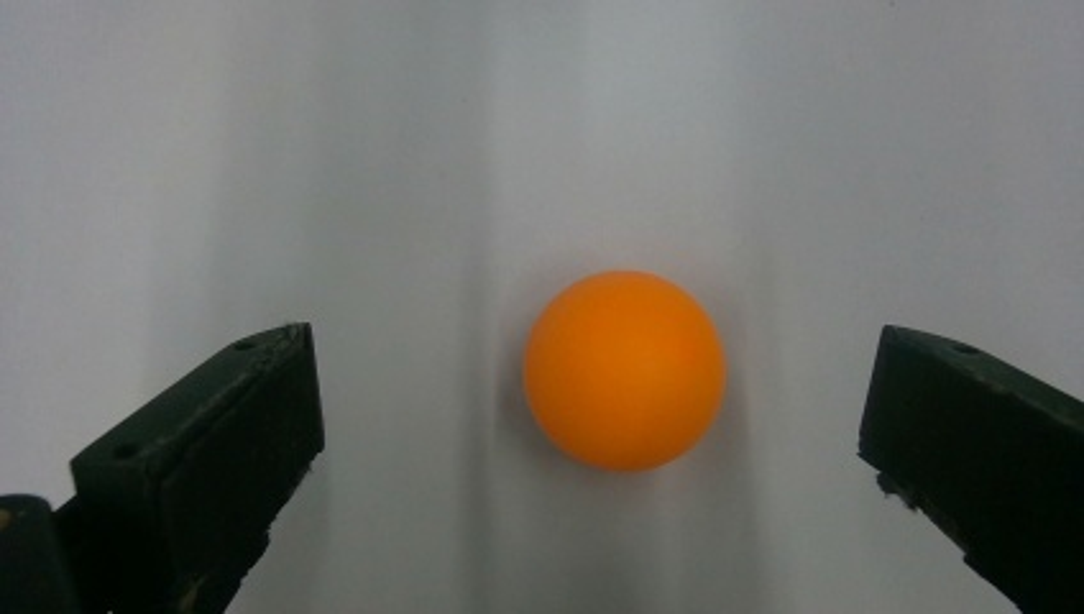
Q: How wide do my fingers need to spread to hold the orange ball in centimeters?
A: 3.9 centimeters
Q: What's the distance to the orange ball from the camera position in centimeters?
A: 10.2 centimeters
